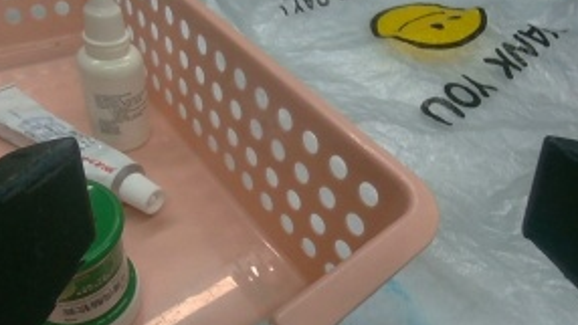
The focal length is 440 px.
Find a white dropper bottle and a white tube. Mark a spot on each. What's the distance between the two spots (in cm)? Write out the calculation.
White dropper bottle: pixel (110, 57), depth ≈ 20.2 cm
White tube: pixel (5, 112), depth ≈ 22.7 cm
Difference in the image plane ≈ 6.9 cm
Depth difference = 22.7 − 20.2 = 2.5 cm
Total distance = √(difference in the image plane² + depth difference²) = √(6.9² + 2.5²) = 7.3 cm
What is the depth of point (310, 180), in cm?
16.9
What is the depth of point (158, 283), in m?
0.187
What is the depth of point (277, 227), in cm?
19.9
